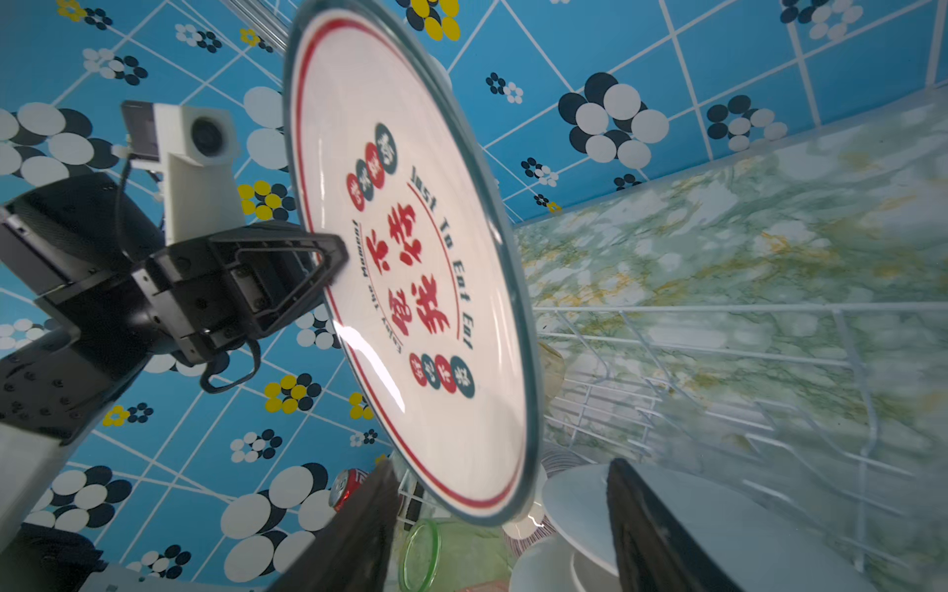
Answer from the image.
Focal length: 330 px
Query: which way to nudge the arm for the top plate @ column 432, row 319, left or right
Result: Left
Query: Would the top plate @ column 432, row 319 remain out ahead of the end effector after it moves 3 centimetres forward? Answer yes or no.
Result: Yes
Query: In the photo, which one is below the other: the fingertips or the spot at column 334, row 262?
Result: The fingertips
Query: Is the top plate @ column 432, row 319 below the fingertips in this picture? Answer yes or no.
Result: No
